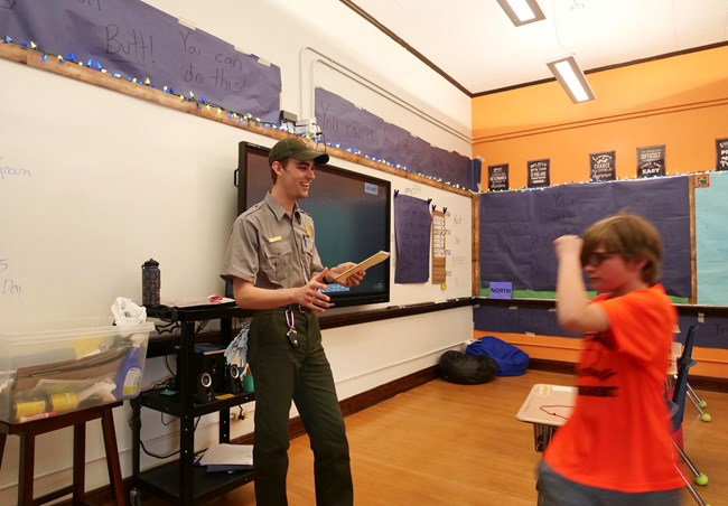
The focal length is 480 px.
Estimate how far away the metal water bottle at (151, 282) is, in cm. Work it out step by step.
Edges: (151, 258), (151, 306)
Actual size ≈ 22.5 cm
Size in pixels = 306 − 258 = 48 px
Depth = focal length × actual size / size in pixels = 480 × 22.5 / 48 = 225.0 cm
